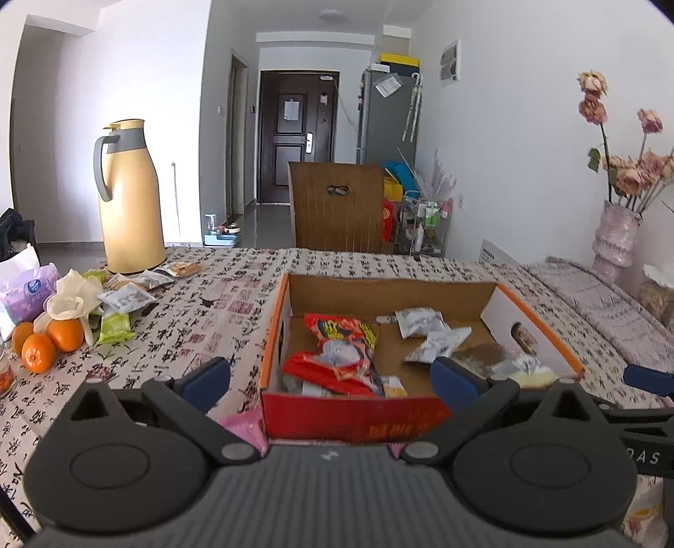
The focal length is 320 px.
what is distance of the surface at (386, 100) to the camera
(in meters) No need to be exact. It's roughly 2.66 meters from the lens.
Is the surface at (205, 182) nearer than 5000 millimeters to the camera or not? yes
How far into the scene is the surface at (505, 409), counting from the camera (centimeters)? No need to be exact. It's 7 centimeters away.
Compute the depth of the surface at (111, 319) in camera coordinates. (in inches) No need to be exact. The surface at (111, 319) sits about 15 inches away.
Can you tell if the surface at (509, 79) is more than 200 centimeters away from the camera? no
